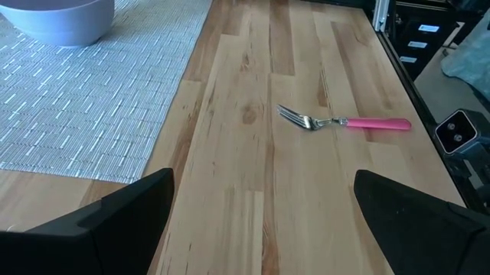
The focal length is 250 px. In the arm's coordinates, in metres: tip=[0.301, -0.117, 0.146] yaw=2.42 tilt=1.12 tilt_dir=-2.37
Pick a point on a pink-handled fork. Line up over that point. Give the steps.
Pink-handled fork: at (344, 123)
Going straight down, the gripper lands: below the image
Error right in the image ≈ 0.143 m
Error up in the image ≈ 0.189 m
Image right, in the arm's axes = (cos(yaw), sin(yaw)) = (cos(2.42), sin(2.42)) = (-0.751, 0.661)
Image up, in the arm's axes = (-sin(yaw), cos(yaw)) = (-0.661, -0.751)
Move = error right × image right + error up × image up = 0.143 × (-0.751, 0.661) + 0.189 × (-0.661, -0.751) = (-0.232, -0.047) m
Target = tip + move = (0.301, -0.117) + (-0.232, -0.047) = (0.069, -0.164) m
Length of the move = √((-0.232)² + (-0.047)²) = 0.237 m
Already lined up (within 0.02 m)? 0.237 ≥ 0.02, so no
